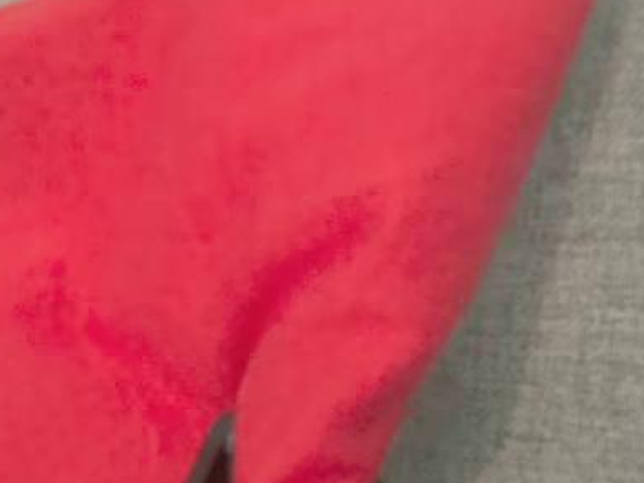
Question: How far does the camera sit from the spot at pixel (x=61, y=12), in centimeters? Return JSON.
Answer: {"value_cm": 13.2}

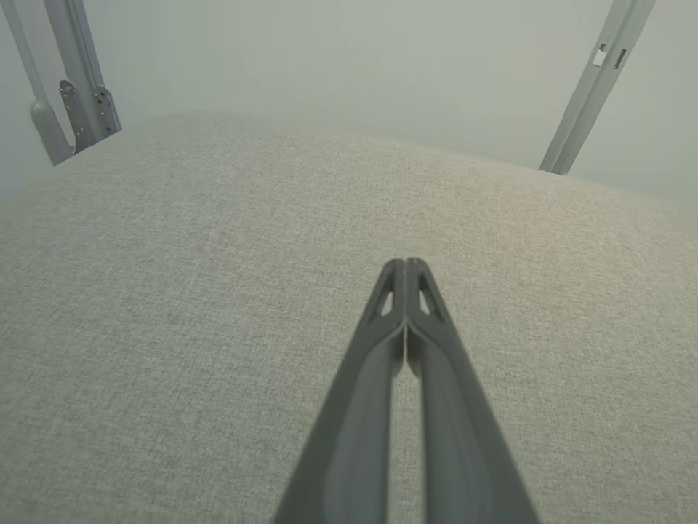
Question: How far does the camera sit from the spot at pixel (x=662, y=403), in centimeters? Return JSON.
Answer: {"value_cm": 18.9}

